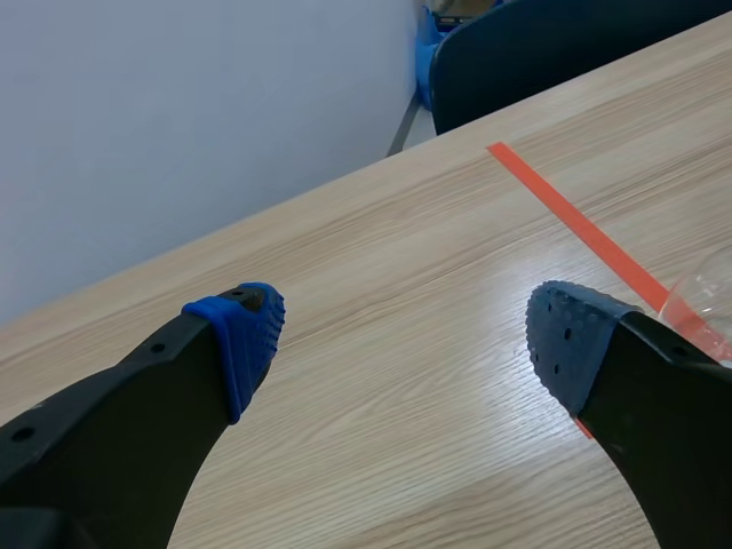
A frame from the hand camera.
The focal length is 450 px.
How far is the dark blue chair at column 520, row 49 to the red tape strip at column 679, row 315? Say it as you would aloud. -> seventeen inches
